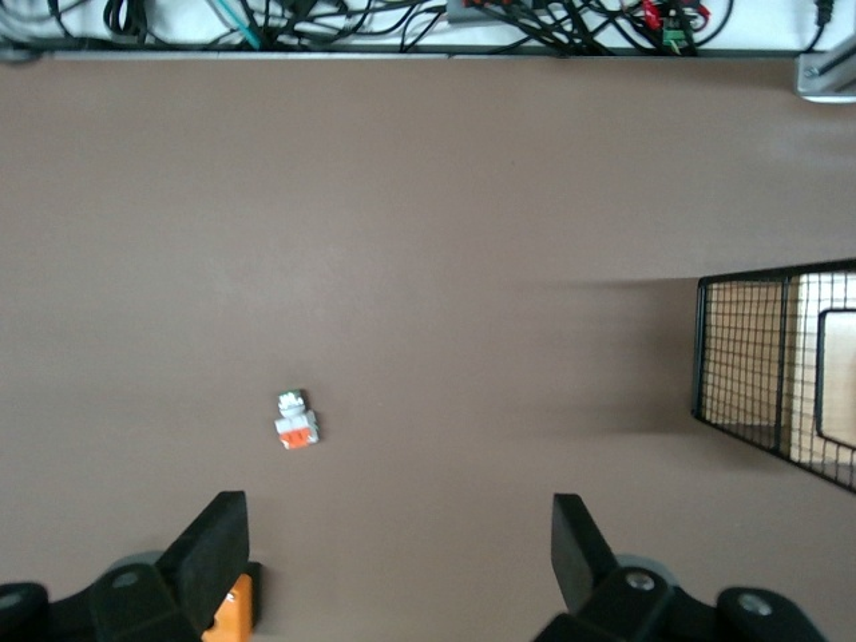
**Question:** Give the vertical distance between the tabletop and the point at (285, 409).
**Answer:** 2.4 cm

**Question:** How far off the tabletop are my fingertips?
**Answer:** 43.2 cm

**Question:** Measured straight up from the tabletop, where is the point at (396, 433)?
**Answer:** 0.0 cm

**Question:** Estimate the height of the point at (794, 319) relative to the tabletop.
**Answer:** 15.2 cm

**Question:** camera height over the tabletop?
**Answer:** 59.2 cm

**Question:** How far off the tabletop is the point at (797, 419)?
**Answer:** 16.1 cm

